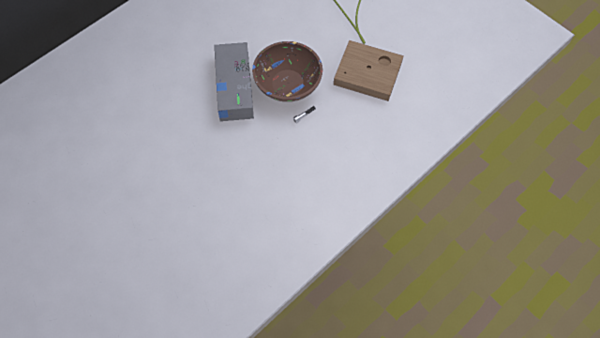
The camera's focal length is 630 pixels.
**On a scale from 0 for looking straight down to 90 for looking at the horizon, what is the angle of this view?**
27°.

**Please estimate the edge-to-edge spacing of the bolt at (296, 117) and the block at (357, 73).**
0.06 m.

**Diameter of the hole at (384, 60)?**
0.02 m.

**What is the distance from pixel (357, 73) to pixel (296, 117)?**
0.14 m.

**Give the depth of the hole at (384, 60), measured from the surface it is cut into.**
0.01 m.

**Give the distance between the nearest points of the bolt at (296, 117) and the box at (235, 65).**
0.07 m.

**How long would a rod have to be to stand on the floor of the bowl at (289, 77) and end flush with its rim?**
0.04 m.

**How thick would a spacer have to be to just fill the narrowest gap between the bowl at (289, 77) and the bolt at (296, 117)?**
0.02 m.

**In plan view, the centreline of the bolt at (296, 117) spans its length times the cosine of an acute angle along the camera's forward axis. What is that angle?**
52°.

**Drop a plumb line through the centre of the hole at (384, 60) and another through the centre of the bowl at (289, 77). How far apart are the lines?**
0.18 m.

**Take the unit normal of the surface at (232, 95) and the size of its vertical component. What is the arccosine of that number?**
0°.

